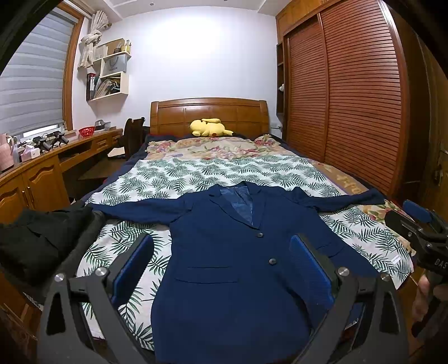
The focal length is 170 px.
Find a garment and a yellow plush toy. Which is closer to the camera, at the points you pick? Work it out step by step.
Garment: pixel (234, 298), depth ≈ 27.0 cm
Yellow plush toy: pixel (201, 128), depth ≈ 174.8 cm
Comparison: 27.0 < 174.8
Answer: garment
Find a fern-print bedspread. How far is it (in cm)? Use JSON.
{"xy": [161, 178], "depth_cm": 85.7}
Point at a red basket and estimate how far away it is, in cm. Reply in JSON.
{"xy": [86, 132], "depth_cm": 137.5}
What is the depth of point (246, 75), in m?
1.861
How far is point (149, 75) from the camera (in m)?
1.683
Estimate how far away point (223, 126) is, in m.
1.849
